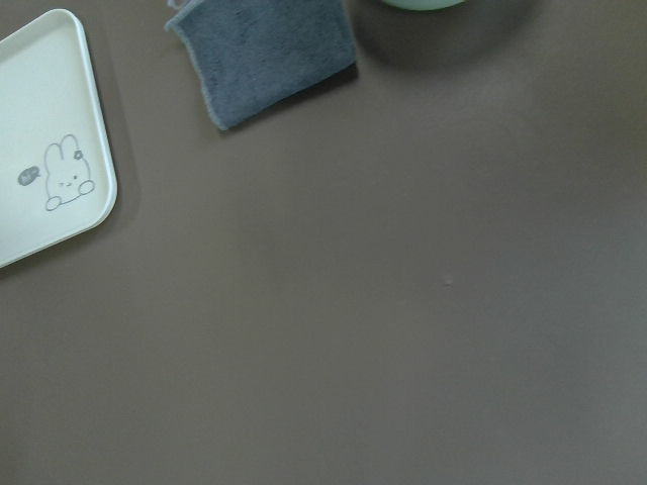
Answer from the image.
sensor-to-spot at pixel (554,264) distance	29 centimeters.
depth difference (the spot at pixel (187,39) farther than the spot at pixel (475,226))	8 centimeters.
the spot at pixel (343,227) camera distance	34 centimeters.
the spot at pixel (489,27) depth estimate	32 centimeters.
